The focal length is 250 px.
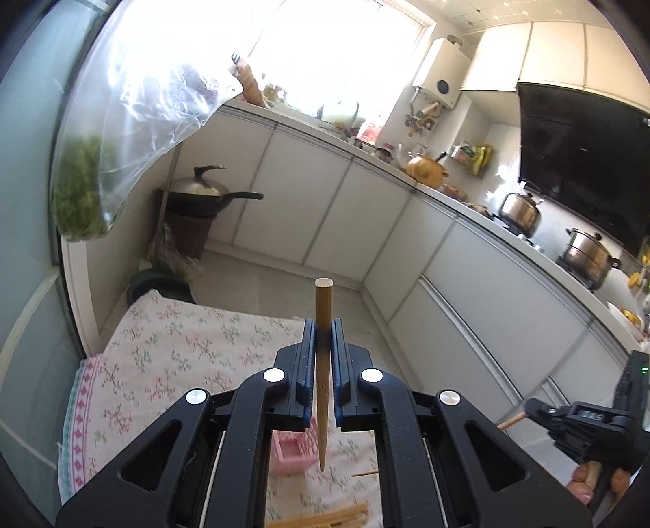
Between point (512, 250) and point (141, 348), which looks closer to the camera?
point (141, 348)

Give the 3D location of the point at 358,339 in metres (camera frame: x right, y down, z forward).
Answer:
(0.159, 0.359, 1.167)

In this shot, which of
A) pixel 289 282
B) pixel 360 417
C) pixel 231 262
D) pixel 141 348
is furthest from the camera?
pixel 289 282

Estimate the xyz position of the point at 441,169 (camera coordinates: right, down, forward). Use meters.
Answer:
(0.631, -0.522, 1.185)

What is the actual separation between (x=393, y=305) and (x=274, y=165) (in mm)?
889

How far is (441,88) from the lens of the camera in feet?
4.324

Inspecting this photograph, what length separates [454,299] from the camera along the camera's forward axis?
88.9 centimetres

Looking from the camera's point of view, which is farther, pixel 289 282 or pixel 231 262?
pixel 289 282

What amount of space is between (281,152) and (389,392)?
45.14 inches

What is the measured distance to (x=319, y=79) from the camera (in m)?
1.355

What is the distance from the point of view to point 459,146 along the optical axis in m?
1.361

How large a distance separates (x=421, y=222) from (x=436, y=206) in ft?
0.400

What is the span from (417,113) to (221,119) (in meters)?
1.359

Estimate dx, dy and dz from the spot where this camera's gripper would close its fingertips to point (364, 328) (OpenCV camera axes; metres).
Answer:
(0.203, 0.291, 1.130)

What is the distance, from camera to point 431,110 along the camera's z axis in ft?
4.807

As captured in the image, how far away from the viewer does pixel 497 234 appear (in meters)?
0.743

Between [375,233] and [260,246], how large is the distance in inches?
24.99

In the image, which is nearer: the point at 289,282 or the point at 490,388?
the point at 490,388

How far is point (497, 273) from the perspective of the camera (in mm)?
730

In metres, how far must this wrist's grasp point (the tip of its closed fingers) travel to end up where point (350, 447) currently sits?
0.418

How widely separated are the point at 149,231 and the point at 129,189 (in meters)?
0.889

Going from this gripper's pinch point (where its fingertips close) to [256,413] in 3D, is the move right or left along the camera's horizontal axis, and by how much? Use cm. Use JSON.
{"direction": "left", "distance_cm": 1.9}

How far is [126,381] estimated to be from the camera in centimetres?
30.0

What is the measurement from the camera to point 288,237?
4.221 ft

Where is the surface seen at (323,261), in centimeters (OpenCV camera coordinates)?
(-0.6, -2.1, 141.3)

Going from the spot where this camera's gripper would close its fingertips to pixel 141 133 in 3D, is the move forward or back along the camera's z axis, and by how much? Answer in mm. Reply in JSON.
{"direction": "forward", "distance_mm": 36}

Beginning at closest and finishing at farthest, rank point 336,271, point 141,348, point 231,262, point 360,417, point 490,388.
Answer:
point 360,417
point 141,348
point 490,388
point 231,262
point 336,271
